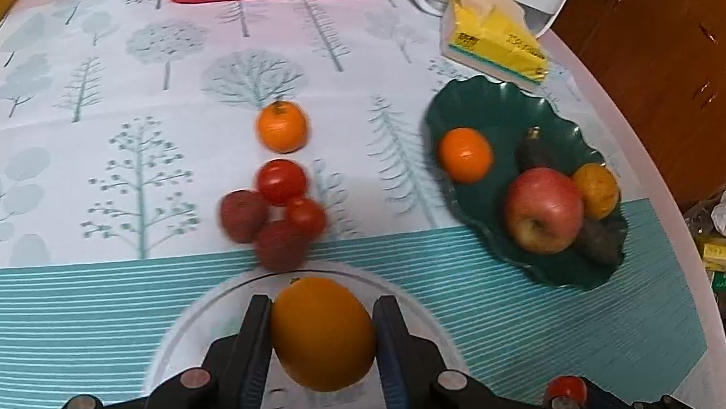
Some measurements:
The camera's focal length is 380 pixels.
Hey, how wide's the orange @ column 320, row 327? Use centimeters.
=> It measures about 3.0 centimeters.
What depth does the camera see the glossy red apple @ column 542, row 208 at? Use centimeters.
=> Around 24.0 centimeters.
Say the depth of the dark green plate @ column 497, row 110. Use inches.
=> About 14.3 inches.
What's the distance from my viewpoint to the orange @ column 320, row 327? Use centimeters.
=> Maybe 10.4 centimeters.
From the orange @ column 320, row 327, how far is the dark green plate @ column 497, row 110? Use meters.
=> I'd say 0.351 meters.
